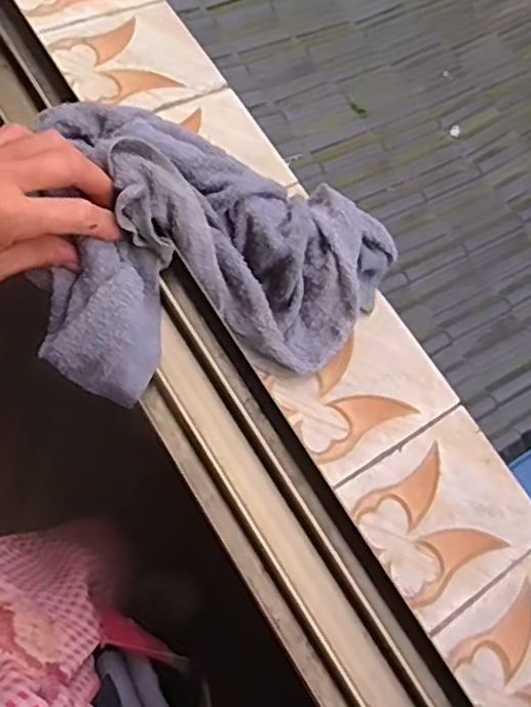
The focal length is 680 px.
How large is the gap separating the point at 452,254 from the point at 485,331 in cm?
32.1

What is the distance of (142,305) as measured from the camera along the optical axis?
15.64 inches

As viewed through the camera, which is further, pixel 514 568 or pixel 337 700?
pixel 514 568

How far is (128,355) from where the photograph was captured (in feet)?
1.285

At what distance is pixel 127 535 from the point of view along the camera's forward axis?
1.323 meters

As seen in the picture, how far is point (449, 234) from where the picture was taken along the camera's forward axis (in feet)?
8.349

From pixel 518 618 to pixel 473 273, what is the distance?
7.259 ft

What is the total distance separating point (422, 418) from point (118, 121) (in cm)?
27.5

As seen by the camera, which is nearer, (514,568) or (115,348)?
(115,348)

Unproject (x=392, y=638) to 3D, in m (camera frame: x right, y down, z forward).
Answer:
(0.070, 0.157, 0.383)

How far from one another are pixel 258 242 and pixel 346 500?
0.169 metres

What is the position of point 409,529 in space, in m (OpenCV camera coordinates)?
(0.089, 0.109, 0.429)

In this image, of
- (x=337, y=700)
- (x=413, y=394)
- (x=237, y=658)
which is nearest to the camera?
(x=337, y=700)

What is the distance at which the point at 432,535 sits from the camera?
43.2 cm

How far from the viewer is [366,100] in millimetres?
2666

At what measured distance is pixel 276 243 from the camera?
42.1 centimetres

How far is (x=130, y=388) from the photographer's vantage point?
39.6 centimetres

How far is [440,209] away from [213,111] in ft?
7.209

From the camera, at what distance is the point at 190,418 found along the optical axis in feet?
1.322

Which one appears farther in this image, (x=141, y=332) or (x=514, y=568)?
(x=514, y=568)

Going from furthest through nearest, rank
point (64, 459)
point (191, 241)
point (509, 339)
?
point (509, 339) > point (64, 459) > point (191, 241)

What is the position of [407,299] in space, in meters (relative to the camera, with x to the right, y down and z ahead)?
(0.499, -0.193, 2.409)

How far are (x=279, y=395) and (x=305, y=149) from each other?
218.9 centimetres
